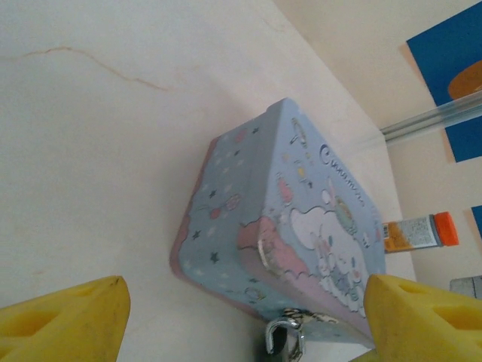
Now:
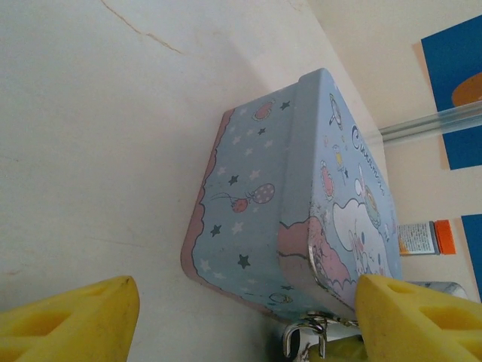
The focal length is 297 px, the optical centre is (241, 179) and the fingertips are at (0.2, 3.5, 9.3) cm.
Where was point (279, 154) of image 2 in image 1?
[246, 171]
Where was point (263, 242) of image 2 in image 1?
[228, 240]
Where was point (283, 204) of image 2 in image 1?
[244, 208]
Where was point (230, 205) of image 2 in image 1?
[208, 214]
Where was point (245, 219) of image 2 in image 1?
[217, 224]
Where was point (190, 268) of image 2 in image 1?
[177, 268]
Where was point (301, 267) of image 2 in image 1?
[253, 257]
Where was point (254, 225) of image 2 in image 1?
[223, 228]
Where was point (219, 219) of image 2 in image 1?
[199, 226]
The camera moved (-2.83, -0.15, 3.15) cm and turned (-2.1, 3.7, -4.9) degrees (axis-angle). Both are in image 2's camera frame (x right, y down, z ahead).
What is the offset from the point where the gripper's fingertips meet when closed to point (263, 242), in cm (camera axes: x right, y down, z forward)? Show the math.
Same point in image 1: (228, 240)
Lens distortion: small
Without the rotation = (228, 240) rotated by (2.1, -3.7, 4.9) degrees = (204, 227)
Shift in x = 204 − 263 = -59 px
Pixels from centre = 204 − 241 = -37 px
Depth = (focal length × move right − pixels from centre × move ahead) ÷ shift = (297 × (-2.83) − (-37) × 3.15) ÷ (-59) = (-840.51 − (-116.55)) ÷ (-59) = -723.96 ÷ (-59) = 12.3 cm
Right of the camera = (x − centre x) × depth ÷ focal length = (263 − 241) × 12.3 ÷ 297 = 0.9 cm
Down from the camera = (y − centre y) × depth ÷ focal length = (242 − 179) × 12.3 ÷ 297 = 2.6 cm
From the fingertips = (right, down, depth) − fingertips = (0.9, 2.6, 12.3) − (0.2, 3.5, 9.3) = (0.7, -0.9, 3.0) cm
Between the fingers? no
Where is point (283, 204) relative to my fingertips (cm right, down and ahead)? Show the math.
Same point in image 1: (244, 208)
Lens distortion: small
Without the rotation = (244, 208) rotated by (2.1, -3.7, 4.9) degrees = (223, 196)
Shift in x = 223 − 283 = -60 px
Pixels from centre = 223 − 241 = -18 px
Depth = (focal length × move right − pixels from centre × move ahead) ÷ shift = (297 × (-2.83) − (-18) × 3.15) ÷ (-60) = (-840.51 − (-56.7)) ÷ (-60) = -783.81 ÷ (-60) = 13.1 cm
Right of the camera = (x − centre x) × depth ÷ focal length = (283 − 241) × 13.1 ÷ 297 = 1.9 cm
Down from the camera = (y − centre y) × depth ÷ focal length = (204 − 179) × 13.1 ÷ 297 = 1.1 cm
From the fingertips = (right, down, depth) − fingertips = (1.9, 1.1, 13.1) − (0.2, 3.5, 9.3) = (1.7, -2.4, 3.8) cm
Between the fingers? no
